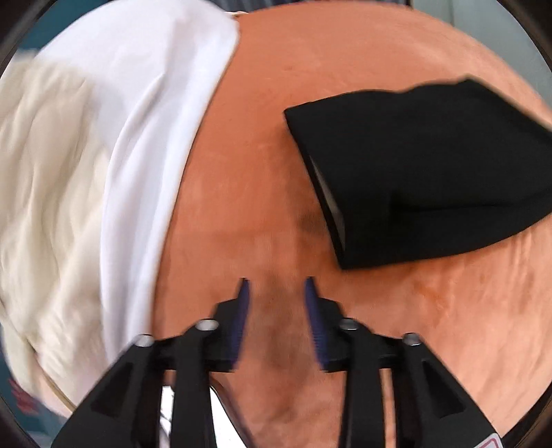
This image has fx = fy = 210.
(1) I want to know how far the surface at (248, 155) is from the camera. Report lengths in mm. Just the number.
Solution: 197
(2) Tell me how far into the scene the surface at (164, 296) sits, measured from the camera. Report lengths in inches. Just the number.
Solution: 6.1
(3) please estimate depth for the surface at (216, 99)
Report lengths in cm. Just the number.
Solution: 25.6
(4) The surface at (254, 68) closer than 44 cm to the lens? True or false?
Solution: true
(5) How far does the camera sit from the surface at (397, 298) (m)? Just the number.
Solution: 0.124
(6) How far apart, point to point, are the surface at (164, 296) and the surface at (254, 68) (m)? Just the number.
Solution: 0.360
